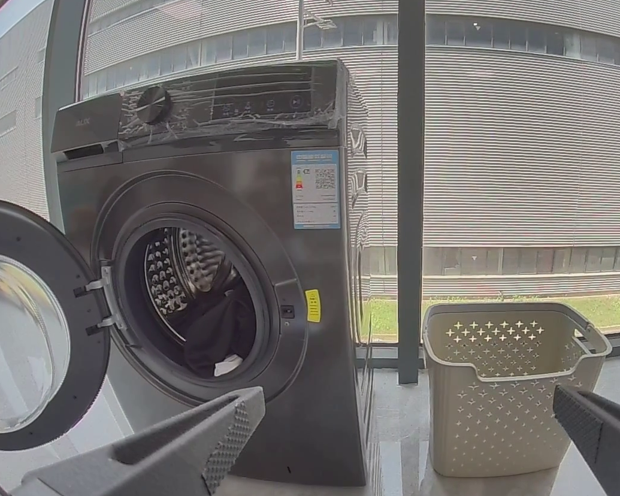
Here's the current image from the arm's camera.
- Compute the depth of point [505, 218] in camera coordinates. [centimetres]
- 80.2 centimetres
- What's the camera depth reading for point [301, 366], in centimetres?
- 52.6 centimetres
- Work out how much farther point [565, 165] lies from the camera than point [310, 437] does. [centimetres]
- 12.8 centimetres
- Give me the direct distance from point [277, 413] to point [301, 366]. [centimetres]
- 13.2 centimetres
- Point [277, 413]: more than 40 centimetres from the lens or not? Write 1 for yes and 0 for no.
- 1
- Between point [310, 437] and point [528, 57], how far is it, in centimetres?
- 113.2 centimetres
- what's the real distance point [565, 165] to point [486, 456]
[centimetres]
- 83.5 centimetres
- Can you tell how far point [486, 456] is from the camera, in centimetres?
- 52.1 centimetres
